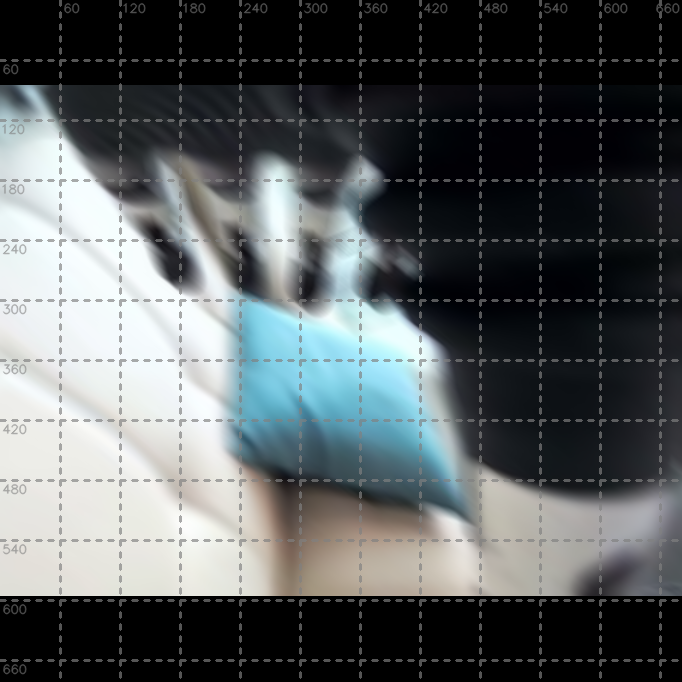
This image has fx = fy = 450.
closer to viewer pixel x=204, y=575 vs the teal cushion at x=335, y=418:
Pixel x=204, y=575.
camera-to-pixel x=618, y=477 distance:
6.5 cm.
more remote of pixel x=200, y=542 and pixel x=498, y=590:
Pixel x=200, y=542.
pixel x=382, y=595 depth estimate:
60.7 cm.
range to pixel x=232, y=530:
48.5 cm.
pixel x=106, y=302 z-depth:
44.8 cm.
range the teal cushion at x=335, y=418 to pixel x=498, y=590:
58.1 cm.
